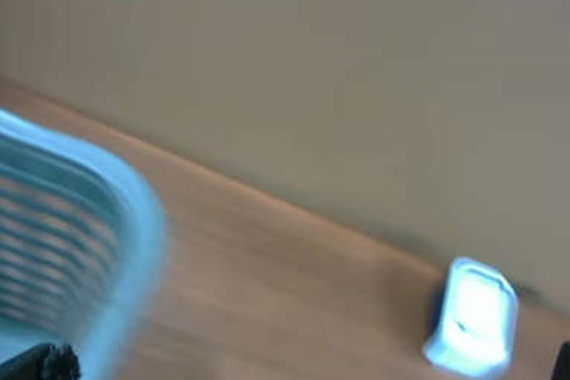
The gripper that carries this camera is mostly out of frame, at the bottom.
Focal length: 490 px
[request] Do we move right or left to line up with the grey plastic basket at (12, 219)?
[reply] Hmm, left.
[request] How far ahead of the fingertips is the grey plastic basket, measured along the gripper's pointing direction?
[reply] 22.9 cm from the fingertips.
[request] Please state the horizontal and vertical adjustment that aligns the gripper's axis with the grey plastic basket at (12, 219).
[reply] Go 21.2 cm left and 9.3 cm down.
